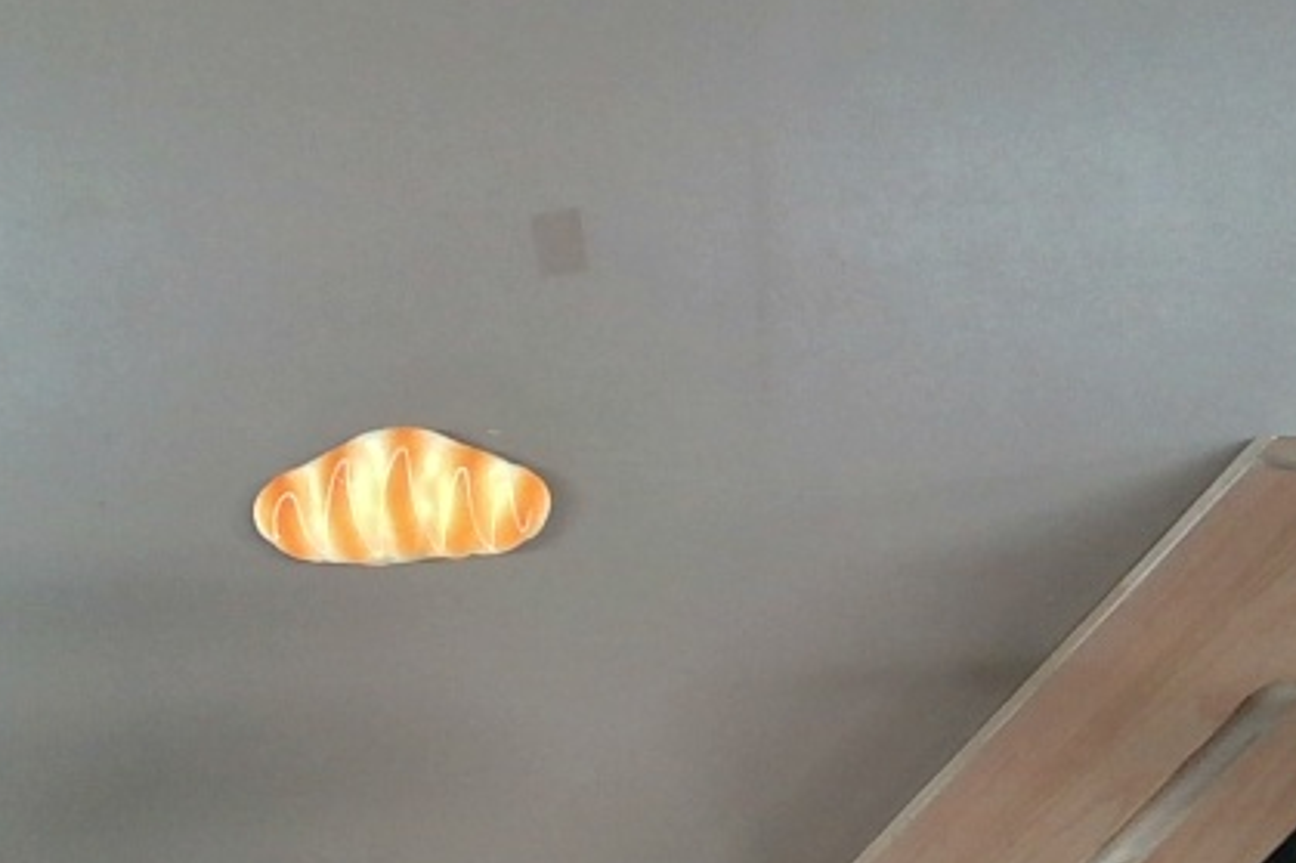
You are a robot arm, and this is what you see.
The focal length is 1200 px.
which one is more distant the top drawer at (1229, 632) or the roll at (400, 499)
The roll.

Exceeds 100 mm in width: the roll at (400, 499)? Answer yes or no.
No.

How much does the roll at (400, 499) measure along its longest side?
Around 131 mm.

